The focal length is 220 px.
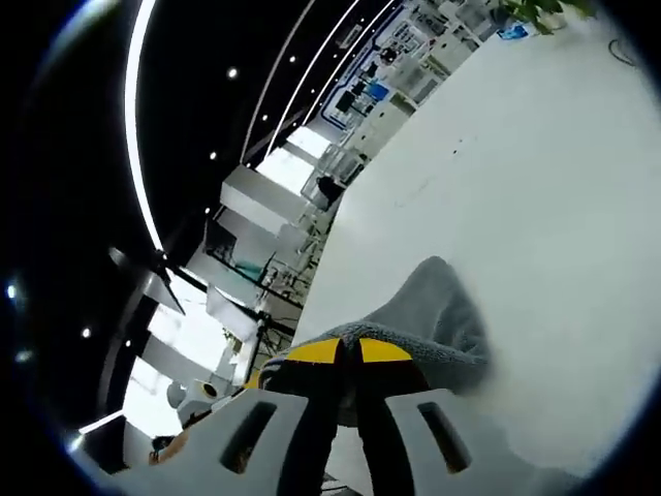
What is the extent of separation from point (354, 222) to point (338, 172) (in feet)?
7.92

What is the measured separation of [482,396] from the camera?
0.434ft

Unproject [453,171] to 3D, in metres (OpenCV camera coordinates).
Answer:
(0.219, -0.140, 0.371)

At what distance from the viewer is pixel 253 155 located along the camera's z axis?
5.24 metres

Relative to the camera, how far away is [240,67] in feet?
7.56

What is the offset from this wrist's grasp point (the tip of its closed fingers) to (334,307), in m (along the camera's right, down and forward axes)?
(-0.032, 0.115, 0.430)

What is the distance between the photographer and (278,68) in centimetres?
325.6

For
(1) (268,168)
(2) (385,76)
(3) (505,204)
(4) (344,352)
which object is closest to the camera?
(4) (344,352)

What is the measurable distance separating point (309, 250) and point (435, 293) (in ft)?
10.55

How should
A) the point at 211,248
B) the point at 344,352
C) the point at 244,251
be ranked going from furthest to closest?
the point at 244,251, the point at 211,248, the point at 344,352

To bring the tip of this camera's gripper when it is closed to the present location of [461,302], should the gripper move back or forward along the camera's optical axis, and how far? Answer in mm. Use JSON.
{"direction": "forward", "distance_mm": 94}

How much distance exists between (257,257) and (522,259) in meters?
5.21

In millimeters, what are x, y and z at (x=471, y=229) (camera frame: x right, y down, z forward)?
(180, -18, 266)

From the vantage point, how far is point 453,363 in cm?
18.0

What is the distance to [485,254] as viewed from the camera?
0.737 ft

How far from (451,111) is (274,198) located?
447.4cm

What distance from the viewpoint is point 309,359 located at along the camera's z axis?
89 millimetres

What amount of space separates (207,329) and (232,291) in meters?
1.08

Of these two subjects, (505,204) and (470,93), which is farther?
(470,93)

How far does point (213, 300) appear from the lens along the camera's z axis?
778 millimetres

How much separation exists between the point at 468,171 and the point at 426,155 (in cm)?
21.9

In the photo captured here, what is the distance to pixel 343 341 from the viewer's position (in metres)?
0.11

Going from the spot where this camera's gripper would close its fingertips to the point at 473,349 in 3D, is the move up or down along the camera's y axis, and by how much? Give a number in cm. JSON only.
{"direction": "down", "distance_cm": 5.3}

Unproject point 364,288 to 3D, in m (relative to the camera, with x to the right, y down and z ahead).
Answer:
(0.048, 0.101, 0.467)

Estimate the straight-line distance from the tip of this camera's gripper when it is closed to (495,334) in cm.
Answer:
14.8

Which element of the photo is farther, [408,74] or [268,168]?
[268,168]

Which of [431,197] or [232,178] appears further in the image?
[232,178]
